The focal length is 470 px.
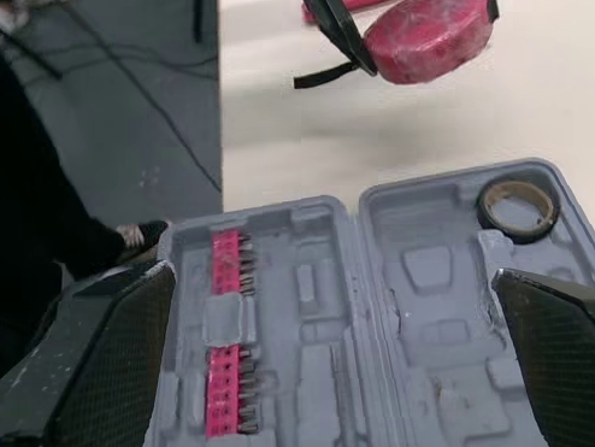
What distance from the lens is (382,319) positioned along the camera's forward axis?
238mm

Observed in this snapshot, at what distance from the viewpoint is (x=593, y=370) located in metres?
0.07

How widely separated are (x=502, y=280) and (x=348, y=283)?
15.6 cm

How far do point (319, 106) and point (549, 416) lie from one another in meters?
0.33

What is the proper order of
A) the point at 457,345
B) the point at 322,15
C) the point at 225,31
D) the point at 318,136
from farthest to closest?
the point at 225,31
the point at 318,136
the point at 322,15
the point at 457,345

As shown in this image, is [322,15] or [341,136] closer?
[322,15]

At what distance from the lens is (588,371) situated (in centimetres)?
6.9

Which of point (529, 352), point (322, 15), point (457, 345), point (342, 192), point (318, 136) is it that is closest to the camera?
point (529, 352)

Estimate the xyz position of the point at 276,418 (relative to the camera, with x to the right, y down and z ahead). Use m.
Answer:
(-0.011, 0.097, 0.227)

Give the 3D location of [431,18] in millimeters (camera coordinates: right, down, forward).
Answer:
(66, -100, 234)

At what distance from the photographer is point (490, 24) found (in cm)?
23.1

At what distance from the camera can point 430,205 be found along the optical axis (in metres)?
0.29

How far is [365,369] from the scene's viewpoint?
22.4 centimetres

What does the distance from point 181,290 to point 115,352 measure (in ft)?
0.75

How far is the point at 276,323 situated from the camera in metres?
0.26

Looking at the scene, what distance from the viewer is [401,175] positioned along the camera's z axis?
0.32 m

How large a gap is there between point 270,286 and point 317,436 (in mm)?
94

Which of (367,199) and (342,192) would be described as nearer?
(367,199)

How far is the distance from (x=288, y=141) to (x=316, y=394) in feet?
0.66

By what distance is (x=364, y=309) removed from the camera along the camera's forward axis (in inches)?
9.57

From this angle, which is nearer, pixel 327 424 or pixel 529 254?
pixel 327 424

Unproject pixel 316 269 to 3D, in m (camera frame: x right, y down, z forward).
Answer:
(0.011, 0.028, 0.279)

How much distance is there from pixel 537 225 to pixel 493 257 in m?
0.03
